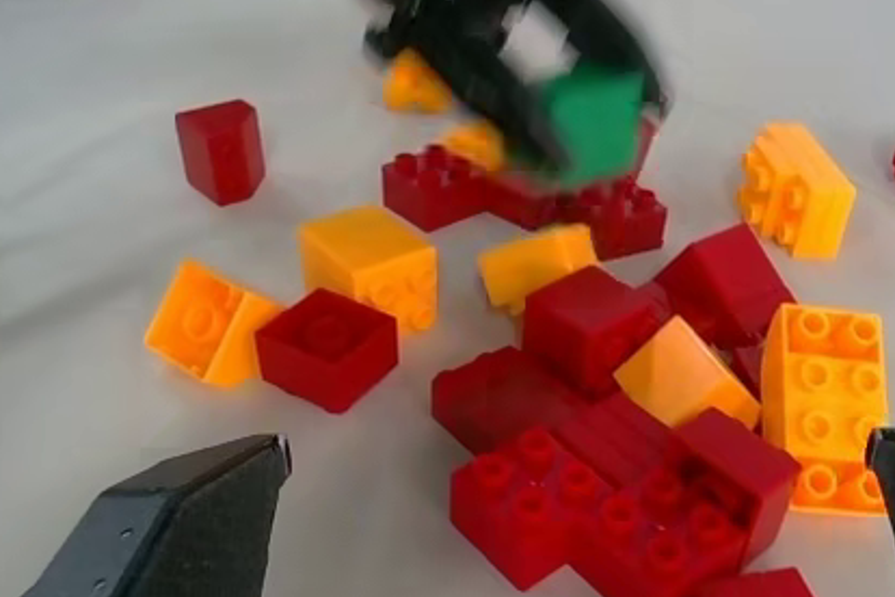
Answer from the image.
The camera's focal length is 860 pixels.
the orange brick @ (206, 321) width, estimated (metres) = 0.033
